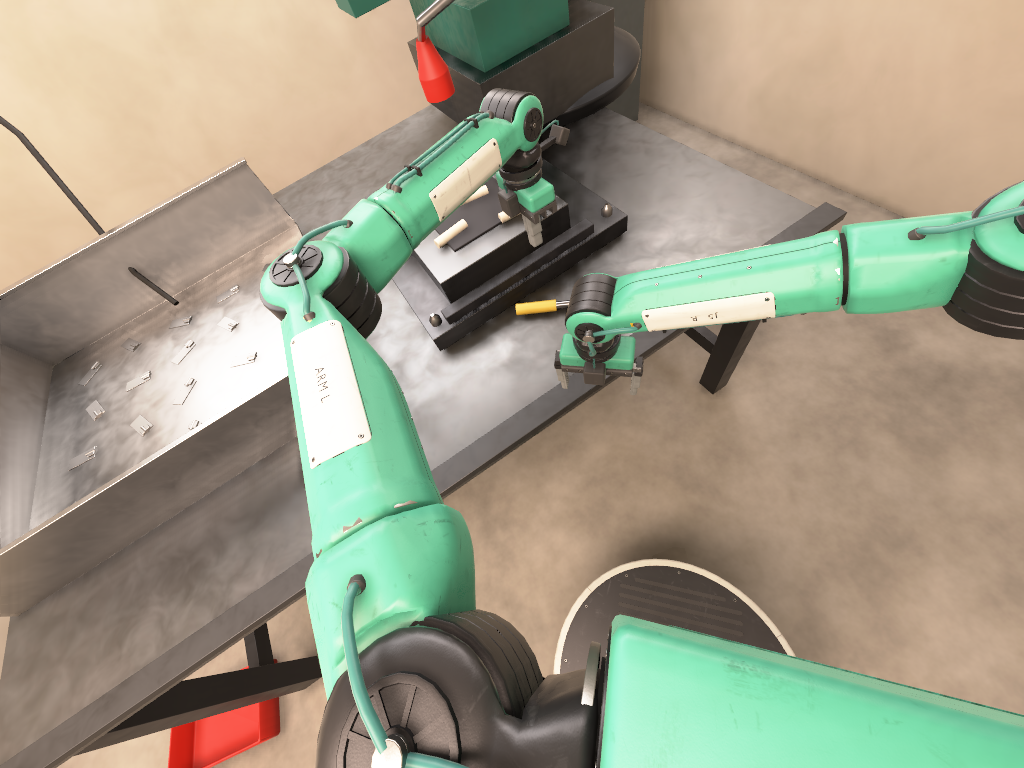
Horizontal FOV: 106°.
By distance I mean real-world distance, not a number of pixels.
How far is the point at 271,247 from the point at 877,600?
6.897 ft

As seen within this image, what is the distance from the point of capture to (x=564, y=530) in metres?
1.374

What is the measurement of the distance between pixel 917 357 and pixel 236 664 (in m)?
2.713

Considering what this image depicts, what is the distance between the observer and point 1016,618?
3.353 ft

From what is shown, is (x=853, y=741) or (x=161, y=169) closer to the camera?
(x=853, y=741)

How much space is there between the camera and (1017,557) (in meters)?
1.079

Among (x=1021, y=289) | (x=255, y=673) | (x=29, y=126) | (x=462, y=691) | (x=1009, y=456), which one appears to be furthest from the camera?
(x=29, y=126)

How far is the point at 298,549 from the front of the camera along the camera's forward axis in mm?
727

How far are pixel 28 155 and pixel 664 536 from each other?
2937mm

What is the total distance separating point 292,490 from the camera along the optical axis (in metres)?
0.793

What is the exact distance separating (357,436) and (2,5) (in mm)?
2400

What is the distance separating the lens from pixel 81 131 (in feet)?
5.355

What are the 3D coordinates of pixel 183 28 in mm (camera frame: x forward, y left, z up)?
(1587, 1355, 1467)

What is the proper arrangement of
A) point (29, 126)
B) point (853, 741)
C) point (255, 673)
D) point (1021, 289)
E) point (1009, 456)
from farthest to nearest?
point (29, 126), point (1009, 456), point (255, 673), point (1021, 289), point (853, 741)

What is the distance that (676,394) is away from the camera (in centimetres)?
152.6

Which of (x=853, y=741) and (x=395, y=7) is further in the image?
(x=395, y=7)

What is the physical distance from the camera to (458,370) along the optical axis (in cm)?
84.7

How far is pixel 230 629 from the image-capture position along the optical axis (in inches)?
26.09

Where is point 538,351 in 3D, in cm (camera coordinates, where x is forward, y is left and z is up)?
(82.5, -5.7, 7.0)

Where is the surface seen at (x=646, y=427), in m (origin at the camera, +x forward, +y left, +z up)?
(1.489, -0.521, -0.168)

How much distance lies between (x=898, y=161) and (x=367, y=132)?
2.541m

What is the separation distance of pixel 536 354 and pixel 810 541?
1.107 metres
